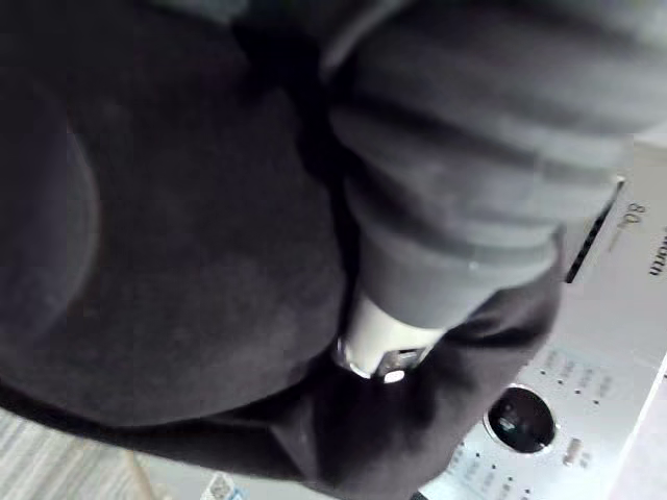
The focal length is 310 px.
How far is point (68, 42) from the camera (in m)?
0.063
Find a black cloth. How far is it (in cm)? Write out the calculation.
Position in the image: (186, 354)
Opposite edges: (209, 466), (308, 46)
Span in pixels = √((308 − 209)² + (466 − 46)²) = 432 px
Real span ≈ 10.4 cm
Distance = focal length × real span / span in pixels = 310 × 10.4 / 432 = 7.5 cm
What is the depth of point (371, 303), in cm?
7.7
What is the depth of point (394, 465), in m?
0.082
